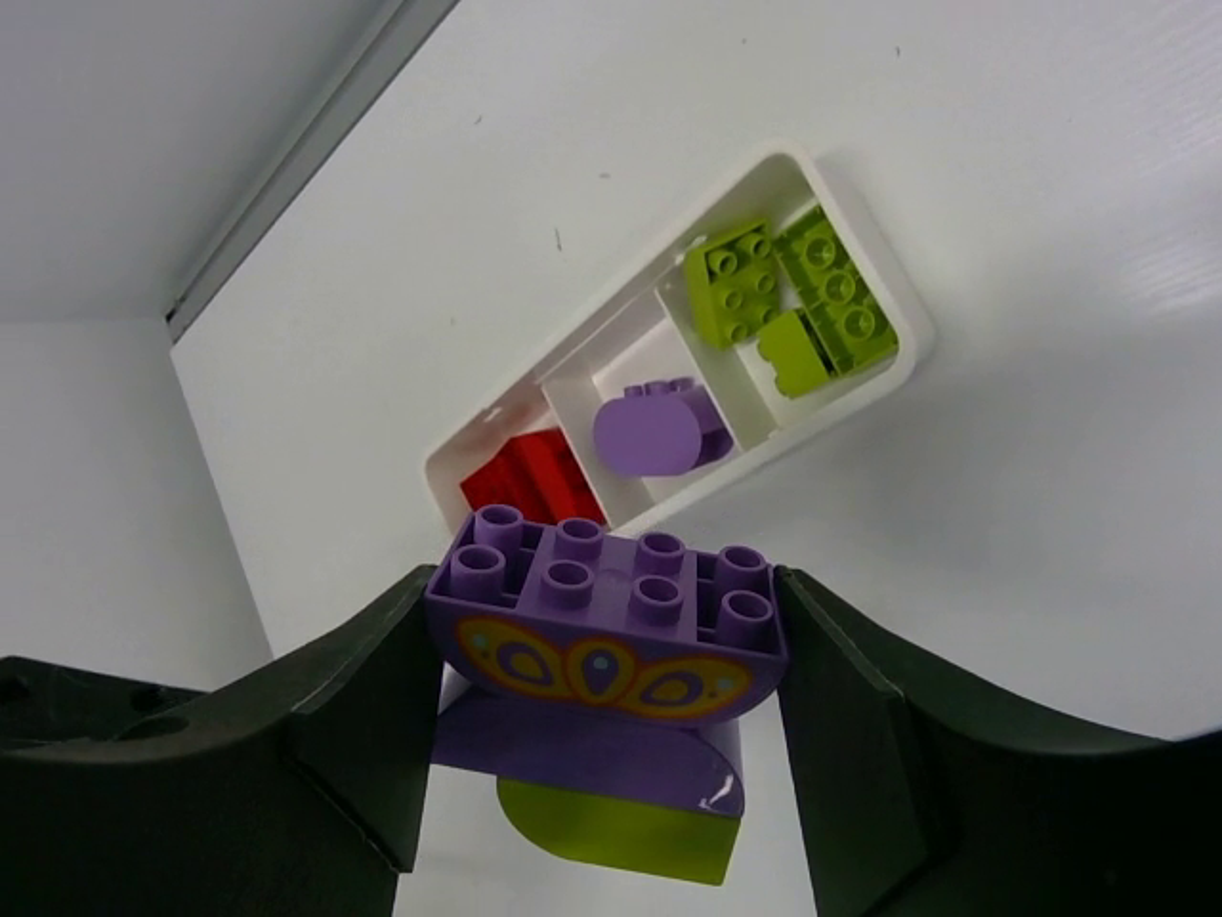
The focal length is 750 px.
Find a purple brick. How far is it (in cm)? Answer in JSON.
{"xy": [642, 629], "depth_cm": 12.3}
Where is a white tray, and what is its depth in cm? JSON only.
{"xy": [634, 339], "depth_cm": 38.1}
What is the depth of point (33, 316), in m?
0.722
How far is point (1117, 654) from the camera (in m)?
0.276
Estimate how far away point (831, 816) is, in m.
0.103
